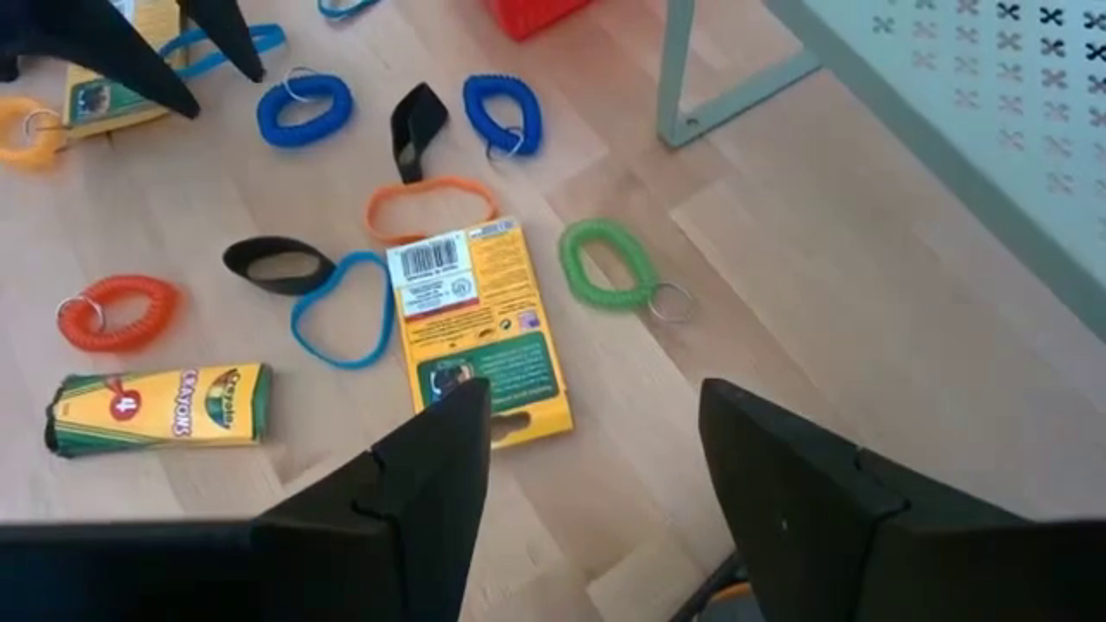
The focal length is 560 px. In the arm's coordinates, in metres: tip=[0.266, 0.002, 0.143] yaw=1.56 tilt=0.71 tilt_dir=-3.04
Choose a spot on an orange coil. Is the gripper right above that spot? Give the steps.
Orange coil: pixel (128, 285)
Going straight down, the gripper lands at: (607, 465)
Gap right in the picture ≈ -0.254 m
Gap up in the picture ≈ 0.093 m
Picture right, in the arm's axes = (cos(yaw), sin(yaw)) = (cos(1.56), sin(1.56)) = (0.011, 1.000)
Picture up, in the arm's axes = (-sin(yaw), cos(yaw)) = (-1.000, 0.011)
Move = gap right × picture right + gap up × picture up = -0.254 × (0.011, 1.000) + 0.093 × (-1.000, 0.011) = (-0.096, -0.253) m
New position = tip + move = (0.266, 0.002) + (-0.096, -0.253) = (0.170, -0.251) m
Length of the move = √((-0.096)² + (-0.253)²) = 0.271 m
Lined up (within 0.02 m)? 0.271 ≥ 0.02, so no
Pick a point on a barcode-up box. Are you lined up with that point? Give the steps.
Barcode-up box: pixel (474, 325)
Going straight down, the gripper lands at: (607, 465)
Gap right in the picture ≈ -0.063 m
Gap up in the picture ≈ 0.065 m
Picture right, in the arm's axes = (cos(yaw), sin(yaw)) = (cos(1.56), sin(1.56)) = (0.011, 1.000)
Picture up, in the arm's axes = (-sin(yaw), cos(yaw)) = (-1.000, 0.011)
Move = gap right × picture right + gap up × picture up = -0.063 × (0.011, 1.000) + 0.065 × (-1.000, 0.011) = (-0.066, -0.062) m
New position = tip + move = (0.266, 0.002) + (-0.066, -0.062) = (0.200, -0.060) m
Length of the move = √((-0.066)² + (-0.062)²) = 0.091 m
Lined up (within 0.02 m)? 0.091 ≥ 0.02, so no
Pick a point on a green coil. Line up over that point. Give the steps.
Green coil: pixel (597, 230)
Going straight down, the gripper lands at: (607, 465)
Gap right in the picture ≈ -0.002 m
Gap up in the picture ≈ 0.119 m
Picture right, in the arm's axes = (cos(yaw), sin(yaw)) = (cos(1.56), sin(1.56)) = (0.011, 1.000)
Picture up, in the arm's axes = (-sin(yaw), cos(yaw)) = (-1.000, 0.011)
Move = gap right × picture right + gap up × picture up = -0.002 × (0.011, 1.000) + 0.119 × (-1.000, 0.011) = (-0.119, -0.001) m
New position = tip + move = (0.266, 0.002) + (-0.119, -0.001) = (0.147, 0.001) m
Length of the move = √((-0.119)² + (-0.001)²) = 0.119 m
Lined up already (within 0.02 m)? 0.119 ≥ 0.02, so no
